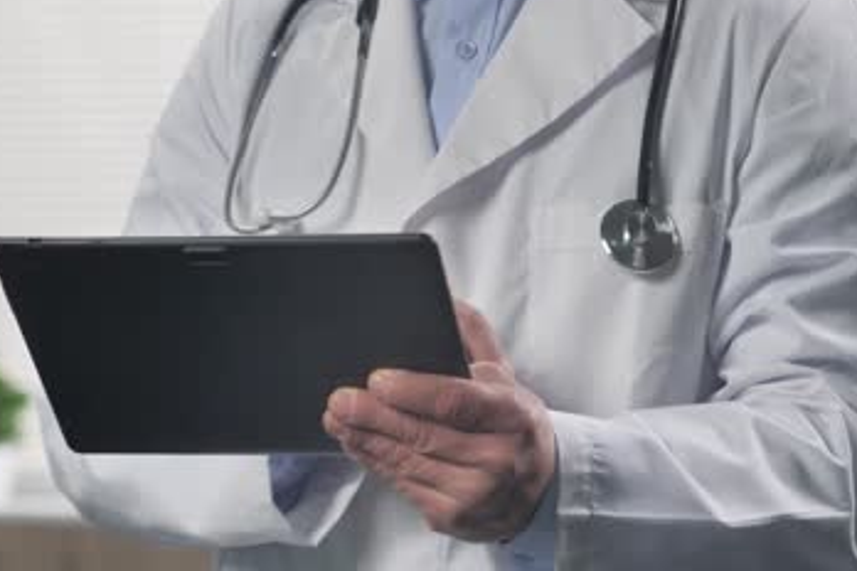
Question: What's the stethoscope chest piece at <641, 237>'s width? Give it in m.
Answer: The stethoscope chest piece at <641, 237> has a width of 0.049 m.

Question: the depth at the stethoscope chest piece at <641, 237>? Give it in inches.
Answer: In camera coordinates, the stethoscope chest piece at <641, 237> has a depth of 60.7 in.

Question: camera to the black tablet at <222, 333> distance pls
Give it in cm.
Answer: In camera coordinates, the black tablet at <222, 333> has a depth of 144.7 cm.

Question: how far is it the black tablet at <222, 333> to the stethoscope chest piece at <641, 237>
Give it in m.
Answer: A string stretched from the black tablet at <222, 333> to the stethoscope chest piece at <641, 237> would measure 0.269 m.

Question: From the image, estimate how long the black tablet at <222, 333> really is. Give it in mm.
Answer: At full length, the black tablet at <222, 333> measures close to 240 mm.

